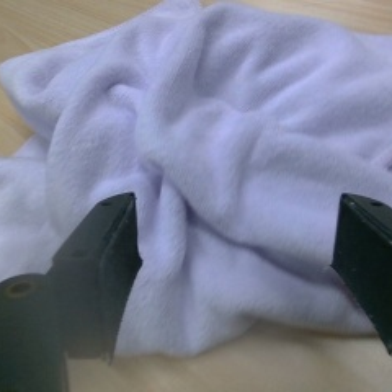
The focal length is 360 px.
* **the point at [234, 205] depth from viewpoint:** 6.1 in
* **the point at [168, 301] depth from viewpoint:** 5.9 in
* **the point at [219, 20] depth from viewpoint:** 7.8 in
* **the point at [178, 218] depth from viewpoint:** 6.3 in
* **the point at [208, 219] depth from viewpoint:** 6.2 in
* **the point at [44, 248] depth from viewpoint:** 7.4 in
